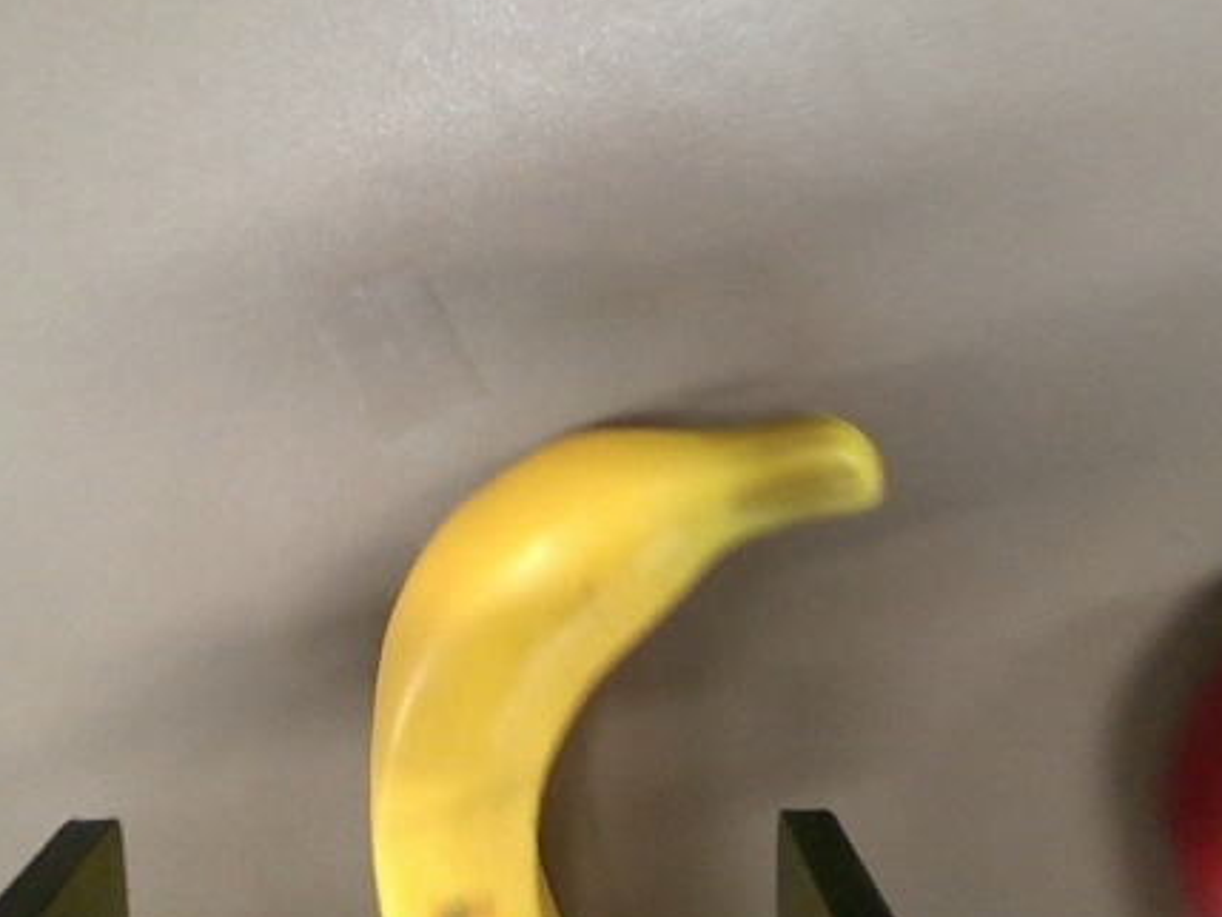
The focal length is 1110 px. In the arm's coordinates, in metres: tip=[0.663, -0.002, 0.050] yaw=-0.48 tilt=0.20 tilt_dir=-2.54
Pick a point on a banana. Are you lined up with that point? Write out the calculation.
Banana: pixel (508, 753)
Spot straight below the gripper: (481, 747)
Gap right in the image: about 0.005 m
Gap up in the image: about -0.001 m
Image right, in the arm's axes = (cos(yaw), sin(yaw)) = (cos(-0.48), sin(-0.48)) = (0.887, -0.462)
Image up, in the arm's axes = (-sin(yaw), cos(yaw)) = (0.462, 0.887)
Move = gap right * image right + gap up * image up = 0.005 * (0.887, -0.462) + (-0.001) * (0.462, 0.887) = (0.004, -0.003) m
Target = tip + move = (0.663, -0.002) + (0.004, -0.003) = (0.667, -0.005) m
Distance to move = sqrt(0.004^2 + (-0.003)^2) = 0.005 m
Lined up (within 0.02 m)? 0.005 < 0.02, so yes
